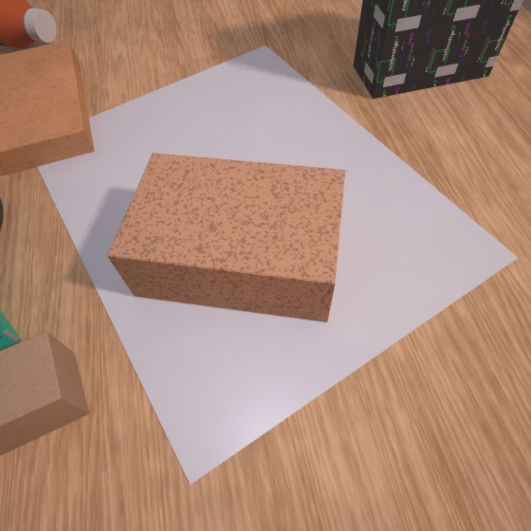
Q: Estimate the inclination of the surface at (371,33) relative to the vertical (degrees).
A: 0
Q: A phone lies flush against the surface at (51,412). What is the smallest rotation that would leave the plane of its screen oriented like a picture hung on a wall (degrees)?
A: 0
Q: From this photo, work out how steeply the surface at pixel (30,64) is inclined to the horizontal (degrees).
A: 0
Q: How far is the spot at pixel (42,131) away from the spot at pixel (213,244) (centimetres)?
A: 21.3
